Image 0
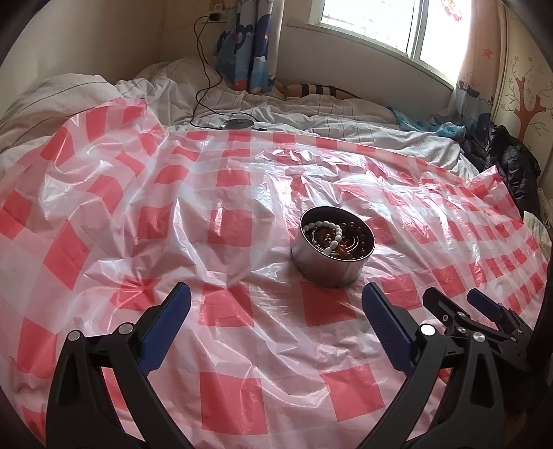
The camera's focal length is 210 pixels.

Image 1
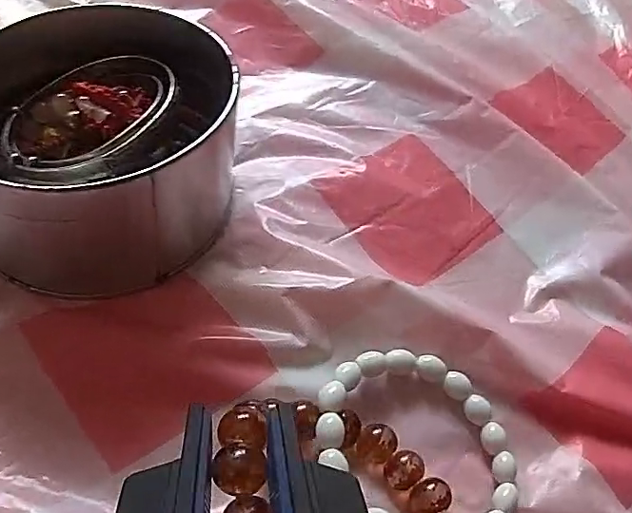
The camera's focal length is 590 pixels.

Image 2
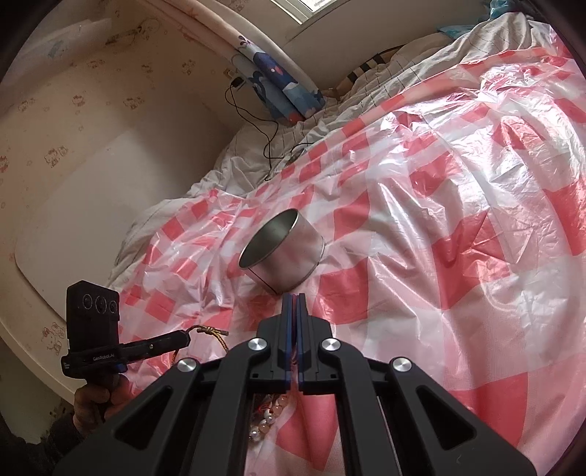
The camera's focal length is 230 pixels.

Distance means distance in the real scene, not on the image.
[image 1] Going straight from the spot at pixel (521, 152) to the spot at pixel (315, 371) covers 14.1 centimetres.
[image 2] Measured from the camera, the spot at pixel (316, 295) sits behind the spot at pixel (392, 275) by 5.0 centimetres.
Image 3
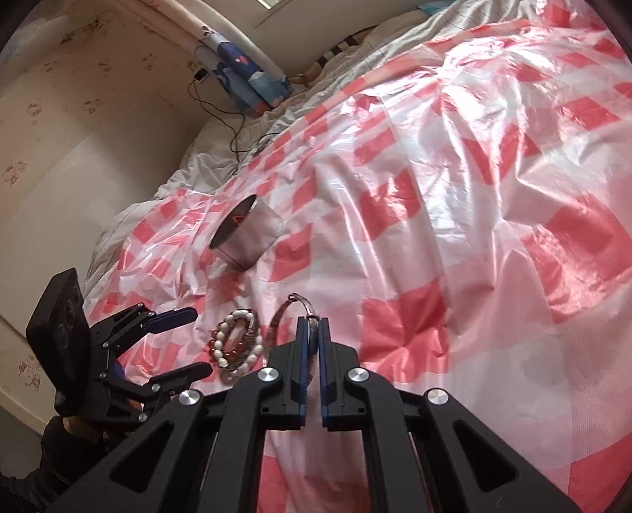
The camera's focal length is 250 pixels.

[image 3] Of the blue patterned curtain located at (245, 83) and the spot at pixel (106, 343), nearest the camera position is the spot at pixel (106, 343).
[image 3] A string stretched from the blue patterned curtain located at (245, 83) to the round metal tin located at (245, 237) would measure 85.1 centimetres.
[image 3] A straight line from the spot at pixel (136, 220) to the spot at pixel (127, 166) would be 53.7 centimetres long.
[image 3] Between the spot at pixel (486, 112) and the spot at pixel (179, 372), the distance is 34.6 centimetres.
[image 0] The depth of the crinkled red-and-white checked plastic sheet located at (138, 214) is 26.0 centimetres.
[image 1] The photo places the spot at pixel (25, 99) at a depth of 18.9 centimetres.
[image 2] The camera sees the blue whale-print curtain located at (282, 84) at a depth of 75.4 centimetres.
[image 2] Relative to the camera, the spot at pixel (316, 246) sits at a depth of 25.1 centimetres.
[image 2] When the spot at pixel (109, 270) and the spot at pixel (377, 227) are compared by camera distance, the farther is the spot at pixel (109, 270).
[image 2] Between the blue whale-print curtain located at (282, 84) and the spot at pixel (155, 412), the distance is 100.6 centimetres.
